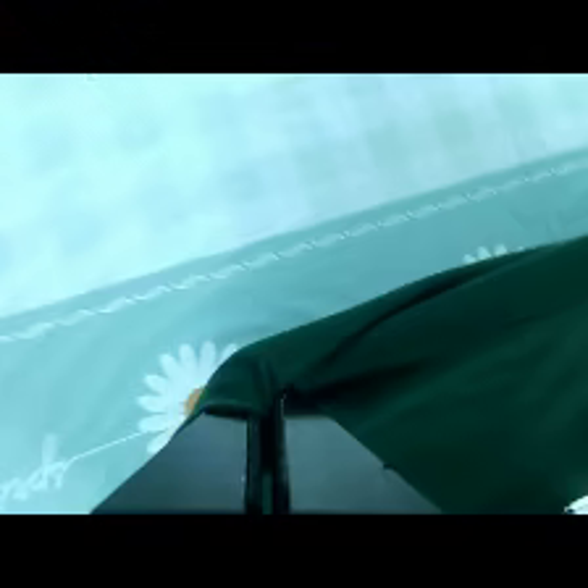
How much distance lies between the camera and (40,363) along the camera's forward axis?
535 mm

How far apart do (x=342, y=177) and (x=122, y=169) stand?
8.26 inches

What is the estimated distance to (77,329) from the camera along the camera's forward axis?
54.4 centimetres

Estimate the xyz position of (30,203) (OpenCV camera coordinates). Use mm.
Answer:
(-216, -90, 560)

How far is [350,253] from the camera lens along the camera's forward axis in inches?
23.72

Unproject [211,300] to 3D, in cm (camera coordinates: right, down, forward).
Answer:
(-5.7, -0.3, 57.0)

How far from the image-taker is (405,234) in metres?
0.617

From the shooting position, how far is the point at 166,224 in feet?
1.892

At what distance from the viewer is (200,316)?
0.565 meters

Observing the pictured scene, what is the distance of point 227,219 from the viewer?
588mm

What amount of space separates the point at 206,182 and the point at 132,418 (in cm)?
22.6

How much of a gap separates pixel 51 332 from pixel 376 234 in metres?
0.312

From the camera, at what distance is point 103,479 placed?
0.530 m

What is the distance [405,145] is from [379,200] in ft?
0.221

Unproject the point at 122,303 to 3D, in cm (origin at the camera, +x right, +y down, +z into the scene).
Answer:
(-13.4, -0.1, 55.5)

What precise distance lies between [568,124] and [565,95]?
3.3 centimetres

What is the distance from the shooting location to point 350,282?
597 millimetres

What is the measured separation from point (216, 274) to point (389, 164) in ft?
0.684
